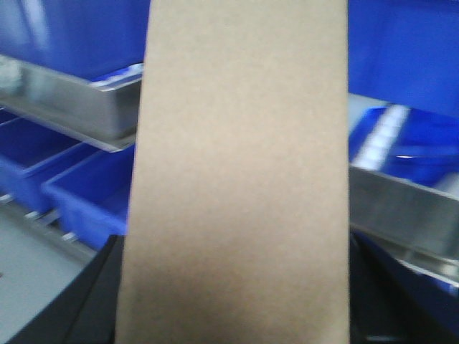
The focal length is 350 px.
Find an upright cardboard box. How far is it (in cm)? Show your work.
Location: (239, 165)
Opposite edges: (133, 172), (348, 172)
Size in pixels = 348 − 133 = 215 px
True size ≈ 5.0 cm
Depth = focal length × true size / size in pixels = 350 × 5.0 / 215 = 8.1 cm
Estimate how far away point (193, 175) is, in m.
0.081
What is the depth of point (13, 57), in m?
0.619
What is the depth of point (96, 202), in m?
0.935
